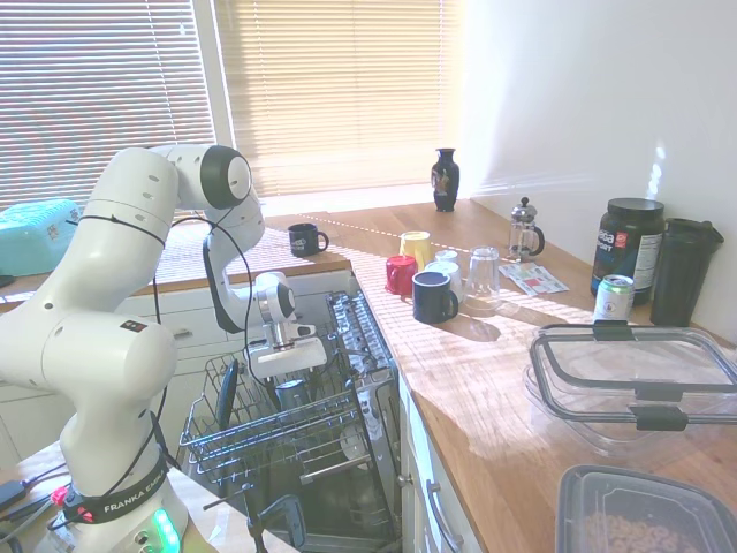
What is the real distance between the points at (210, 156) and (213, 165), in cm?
1.7
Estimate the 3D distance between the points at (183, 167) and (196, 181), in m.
0.029
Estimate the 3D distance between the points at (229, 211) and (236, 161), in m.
0.148
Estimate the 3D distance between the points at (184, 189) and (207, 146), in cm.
7.7
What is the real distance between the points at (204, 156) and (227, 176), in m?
0.047
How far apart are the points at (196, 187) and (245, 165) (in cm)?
8.7
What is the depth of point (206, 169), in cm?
69.6
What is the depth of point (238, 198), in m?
0.739
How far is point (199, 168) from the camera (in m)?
0.699
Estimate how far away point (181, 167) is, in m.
0.705
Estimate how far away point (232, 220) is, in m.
0.857
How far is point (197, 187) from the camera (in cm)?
70.9
